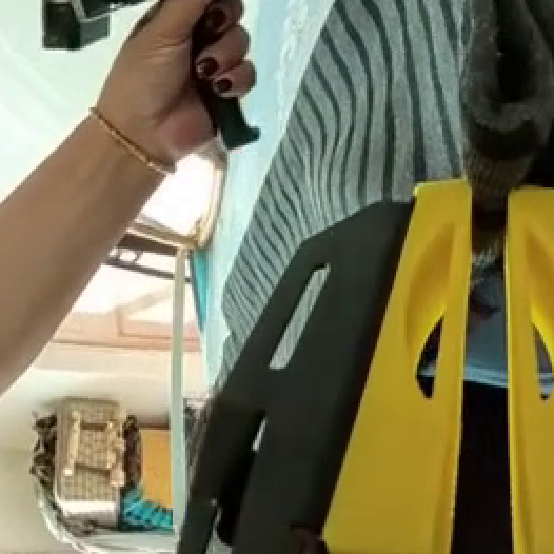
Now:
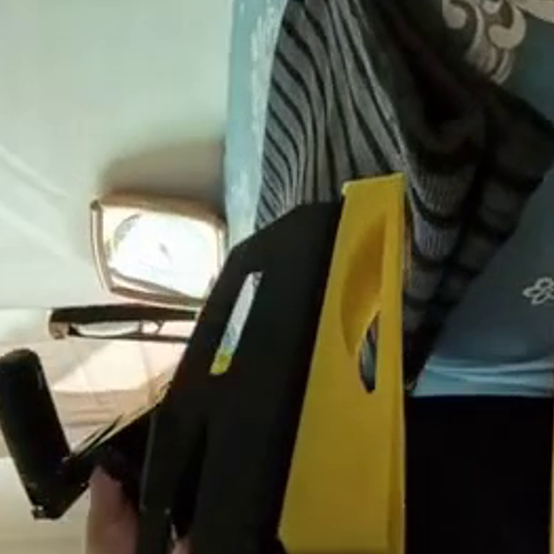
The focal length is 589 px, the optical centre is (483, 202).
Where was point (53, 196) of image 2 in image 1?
[57, 109]
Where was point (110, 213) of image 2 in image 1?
hidden
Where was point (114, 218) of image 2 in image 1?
hidden
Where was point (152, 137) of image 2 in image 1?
hidden
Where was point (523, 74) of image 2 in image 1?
out of view
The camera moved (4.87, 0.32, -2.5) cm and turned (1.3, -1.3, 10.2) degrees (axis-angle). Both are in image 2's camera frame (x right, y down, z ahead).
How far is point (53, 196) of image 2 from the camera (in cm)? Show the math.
In image 1: (57, 109)
Lens distortion: too large to triangulate
Depth ~ 134.1 cm
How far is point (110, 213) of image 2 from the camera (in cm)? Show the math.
In image 1: hidden, so can't triangulate
Depth ~ 138.1 cm
